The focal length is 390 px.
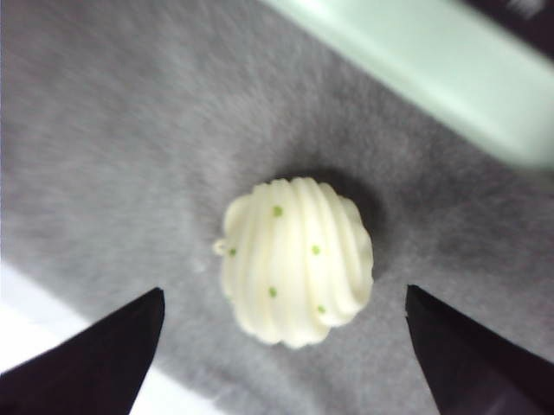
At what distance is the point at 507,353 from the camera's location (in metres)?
0.082

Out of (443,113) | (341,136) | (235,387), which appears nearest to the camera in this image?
(443,113)

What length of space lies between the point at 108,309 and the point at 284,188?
99mm

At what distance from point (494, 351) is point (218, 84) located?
119 mm

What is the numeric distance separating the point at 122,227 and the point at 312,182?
0.272 ft

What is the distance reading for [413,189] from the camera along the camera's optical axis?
14.0 cm

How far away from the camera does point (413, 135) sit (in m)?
0.137

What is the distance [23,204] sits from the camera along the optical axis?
0.542 feet

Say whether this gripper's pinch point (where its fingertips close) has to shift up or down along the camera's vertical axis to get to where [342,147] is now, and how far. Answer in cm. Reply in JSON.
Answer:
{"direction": "up", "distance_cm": 5.1}

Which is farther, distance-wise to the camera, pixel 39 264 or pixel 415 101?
pixel 39 264

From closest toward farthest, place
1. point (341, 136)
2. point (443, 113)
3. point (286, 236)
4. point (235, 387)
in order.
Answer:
point (443, 113) < point (286, 236) < point (341, 136) < point (235, 387)

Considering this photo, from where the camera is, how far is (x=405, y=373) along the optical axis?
153 mm

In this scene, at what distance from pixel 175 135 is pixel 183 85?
19mm

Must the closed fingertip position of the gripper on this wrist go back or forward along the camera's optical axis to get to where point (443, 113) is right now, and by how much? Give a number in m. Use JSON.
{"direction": "back", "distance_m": 0.033}

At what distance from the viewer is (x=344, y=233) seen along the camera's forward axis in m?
0.122

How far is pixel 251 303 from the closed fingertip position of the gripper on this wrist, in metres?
0.011

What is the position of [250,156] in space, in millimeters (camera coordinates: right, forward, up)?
(-13, 147, 19)

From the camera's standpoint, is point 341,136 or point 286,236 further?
point 341,136

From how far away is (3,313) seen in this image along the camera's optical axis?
175 millimetres

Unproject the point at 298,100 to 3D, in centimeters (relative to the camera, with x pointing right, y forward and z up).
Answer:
(0.5, 14.0, 3.8)

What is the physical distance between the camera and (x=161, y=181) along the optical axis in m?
0.154

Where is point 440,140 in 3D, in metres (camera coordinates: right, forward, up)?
(0.054, 0.135, 0.023)

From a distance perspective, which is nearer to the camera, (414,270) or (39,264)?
(414,270)

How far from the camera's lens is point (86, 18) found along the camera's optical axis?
0.147m

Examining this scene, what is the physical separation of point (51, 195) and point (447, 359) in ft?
0.515

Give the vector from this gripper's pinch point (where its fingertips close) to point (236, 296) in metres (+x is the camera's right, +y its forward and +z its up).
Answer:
(-0.016, 0.004, 0.000)

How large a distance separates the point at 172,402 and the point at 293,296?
94mm
